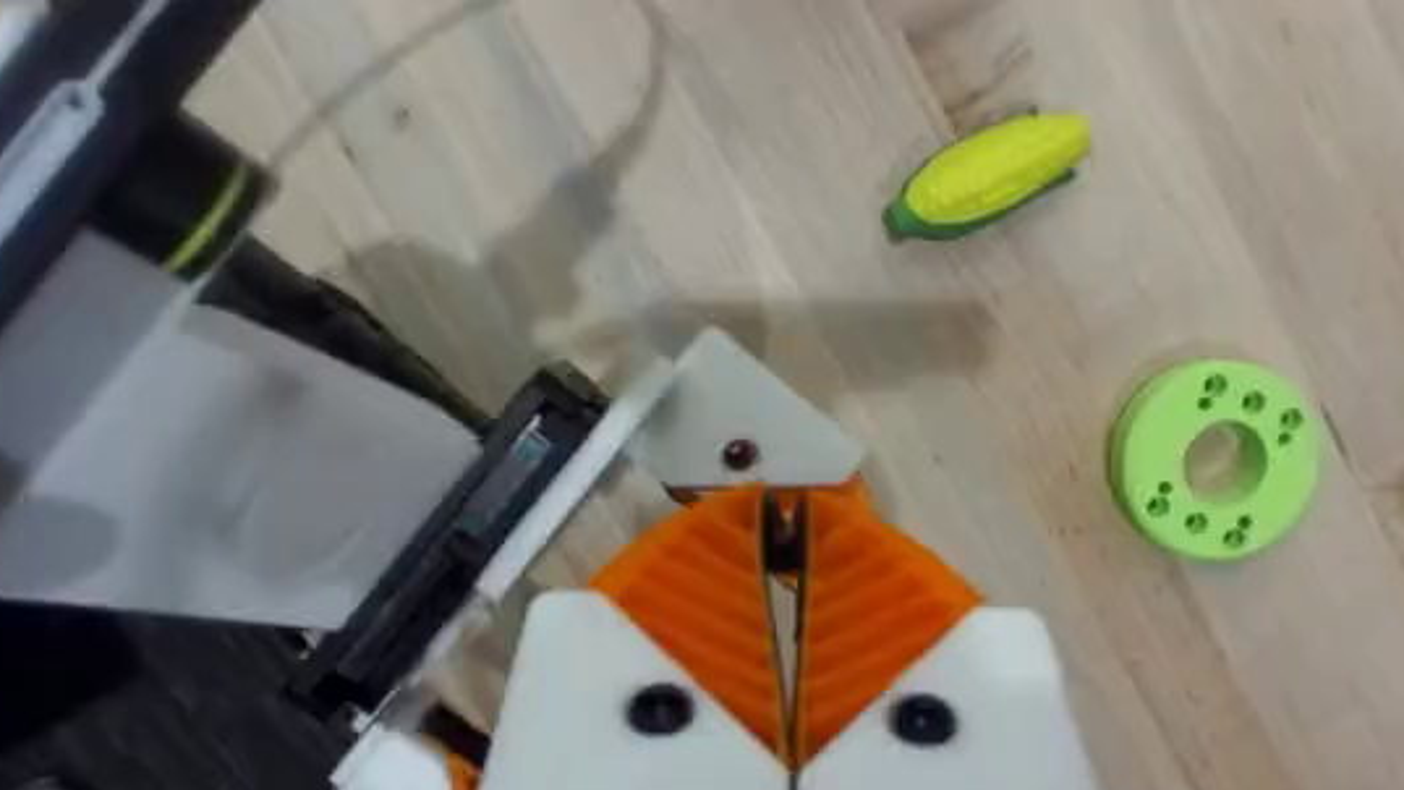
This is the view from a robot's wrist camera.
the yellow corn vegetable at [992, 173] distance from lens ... 38.3 cm
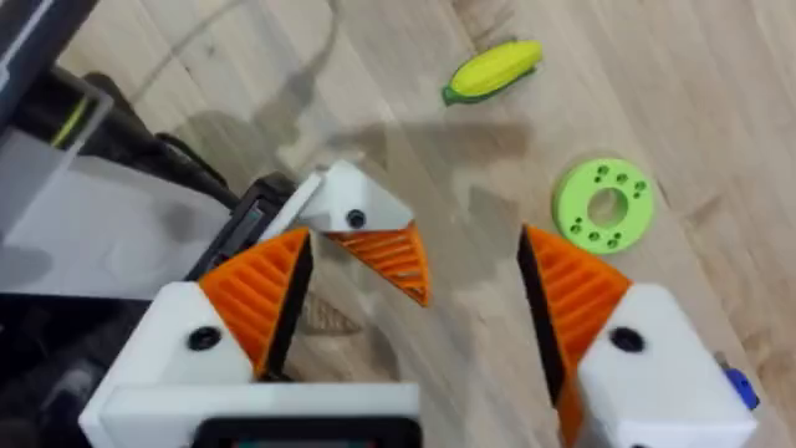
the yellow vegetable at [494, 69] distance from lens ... 37.8 cm
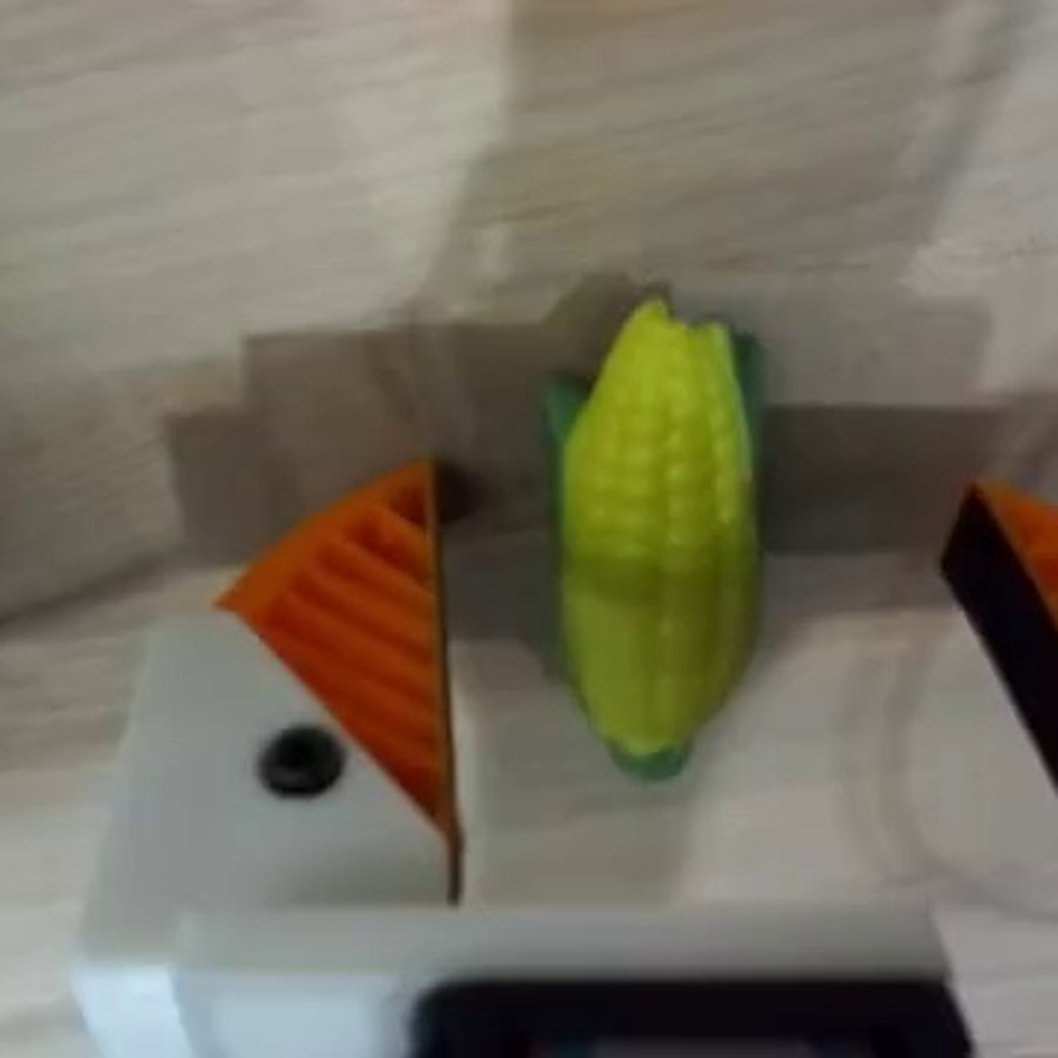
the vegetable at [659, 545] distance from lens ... 18.3 cm
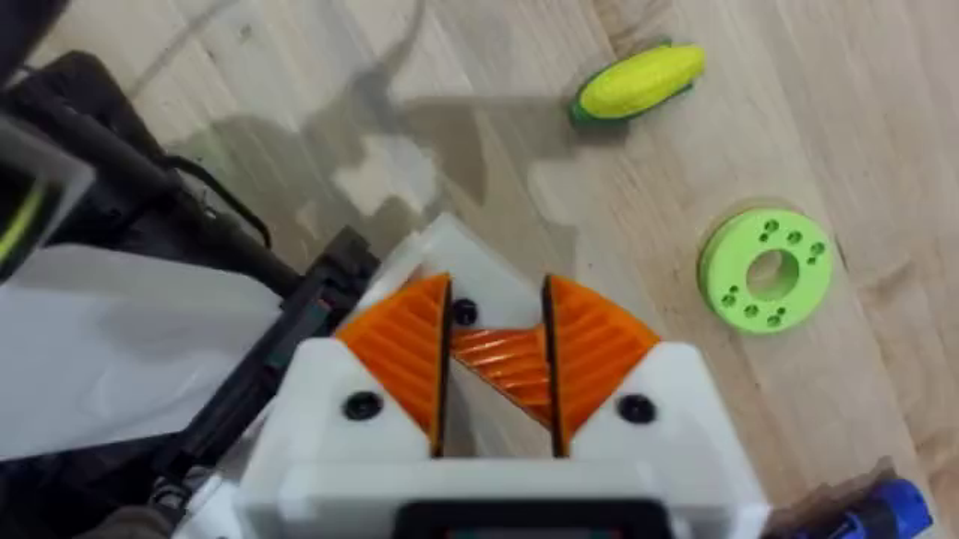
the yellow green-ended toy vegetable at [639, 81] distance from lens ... 33.1 cm
